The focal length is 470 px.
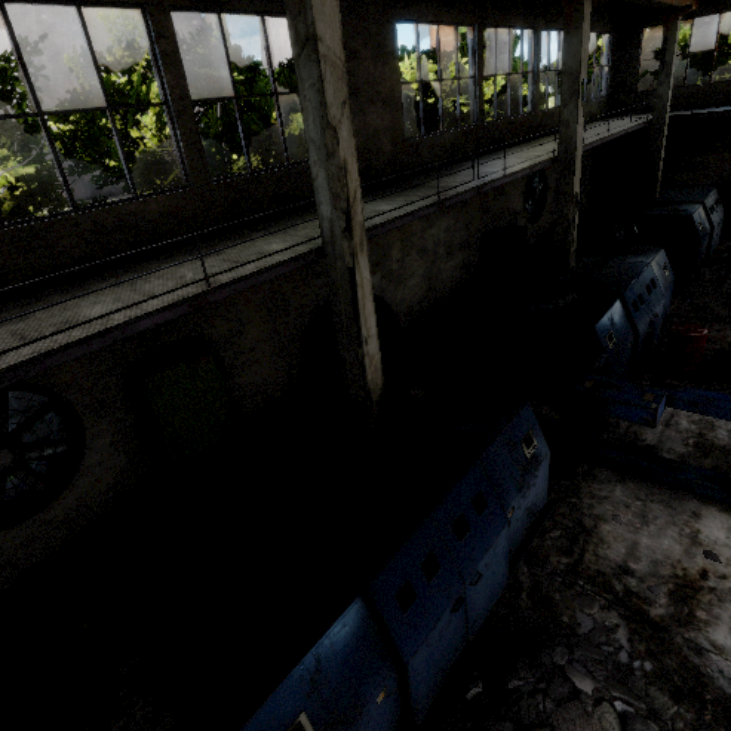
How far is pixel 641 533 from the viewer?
6899 millimetres

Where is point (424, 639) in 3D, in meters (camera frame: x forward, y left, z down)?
(4.85, -0.56, 2.62)

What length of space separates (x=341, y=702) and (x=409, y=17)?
12.8 meters

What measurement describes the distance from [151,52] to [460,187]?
6177mm

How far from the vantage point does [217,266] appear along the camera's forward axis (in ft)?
21.4

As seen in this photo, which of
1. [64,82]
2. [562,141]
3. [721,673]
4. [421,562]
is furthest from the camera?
[64,82]

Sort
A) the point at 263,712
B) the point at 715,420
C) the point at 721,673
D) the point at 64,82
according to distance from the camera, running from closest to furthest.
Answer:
the point at 263,712, the point at 721,673, the point at 715,420, the point at 64,82

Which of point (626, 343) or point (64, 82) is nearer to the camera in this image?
point (626, 343)

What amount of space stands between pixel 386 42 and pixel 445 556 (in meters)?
10.6

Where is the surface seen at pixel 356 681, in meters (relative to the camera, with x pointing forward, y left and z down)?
(4.40, 0.09, 2.73)

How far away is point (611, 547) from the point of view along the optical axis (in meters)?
6.75

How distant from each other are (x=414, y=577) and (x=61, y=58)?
79772 millimetres

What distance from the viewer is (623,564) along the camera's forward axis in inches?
257

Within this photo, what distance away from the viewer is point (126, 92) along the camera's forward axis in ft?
50.1

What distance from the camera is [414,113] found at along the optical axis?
77.9ft

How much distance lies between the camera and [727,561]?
640cm

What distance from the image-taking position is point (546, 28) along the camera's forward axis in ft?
51.8

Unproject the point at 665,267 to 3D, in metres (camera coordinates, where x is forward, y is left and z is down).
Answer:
(11.55, -7.24, -2.42)

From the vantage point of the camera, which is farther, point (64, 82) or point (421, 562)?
point (64, 82)

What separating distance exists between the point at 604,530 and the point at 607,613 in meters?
1.29

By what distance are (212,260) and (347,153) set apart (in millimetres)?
2508

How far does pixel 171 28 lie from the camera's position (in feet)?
22.2

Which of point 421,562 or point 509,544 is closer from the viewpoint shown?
point 421,562
